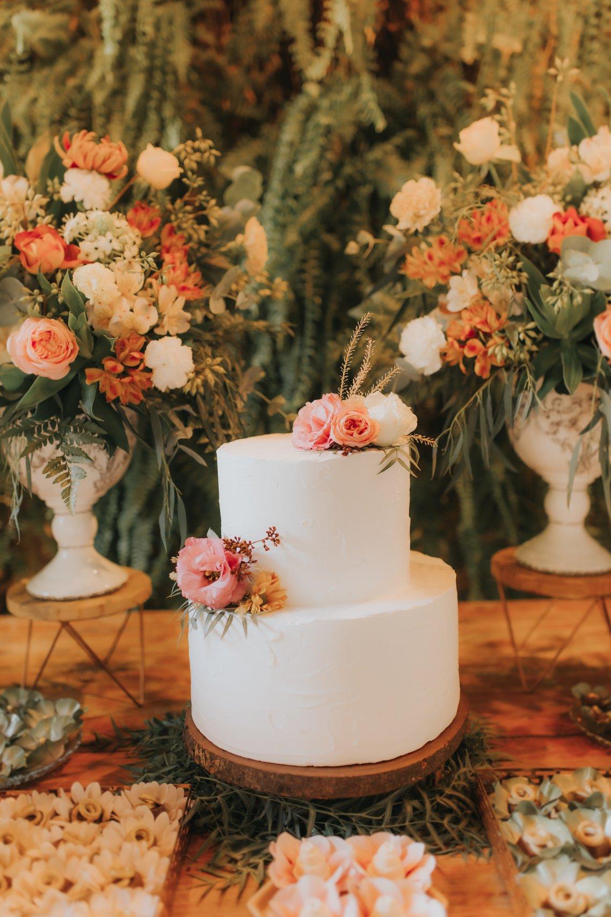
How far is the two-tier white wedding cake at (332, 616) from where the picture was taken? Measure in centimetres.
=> Around 102.6 cm.
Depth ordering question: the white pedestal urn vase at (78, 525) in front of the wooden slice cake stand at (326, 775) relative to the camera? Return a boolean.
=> False
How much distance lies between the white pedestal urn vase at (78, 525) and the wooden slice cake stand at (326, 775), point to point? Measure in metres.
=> About 0.454 m apart.
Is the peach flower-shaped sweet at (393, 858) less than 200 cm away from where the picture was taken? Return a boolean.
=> True
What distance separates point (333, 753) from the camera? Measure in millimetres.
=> Roughly 1033 mm from the viewpoint.
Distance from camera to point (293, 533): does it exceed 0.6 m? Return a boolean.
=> True
